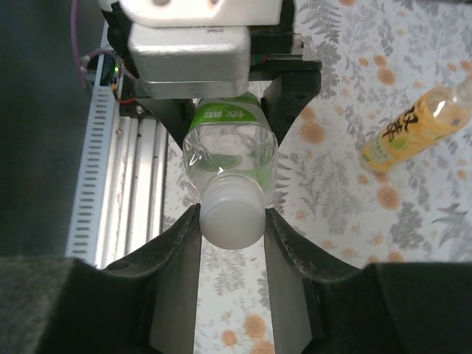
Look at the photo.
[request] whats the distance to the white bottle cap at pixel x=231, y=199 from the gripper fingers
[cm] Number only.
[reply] 2.4
